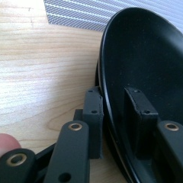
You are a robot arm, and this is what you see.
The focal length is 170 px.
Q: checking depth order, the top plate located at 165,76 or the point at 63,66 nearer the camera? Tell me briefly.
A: The point at 63,66 is in front.
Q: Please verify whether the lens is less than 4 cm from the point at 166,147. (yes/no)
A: No.
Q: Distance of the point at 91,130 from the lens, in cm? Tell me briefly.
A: The depth is 7.7 cm.
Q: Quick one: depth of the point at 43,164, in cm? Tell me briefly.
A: Its depth is about 6.5 cm.
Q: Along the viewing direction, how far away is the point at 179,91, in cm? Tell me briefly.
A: Roughly 20.4 cm.
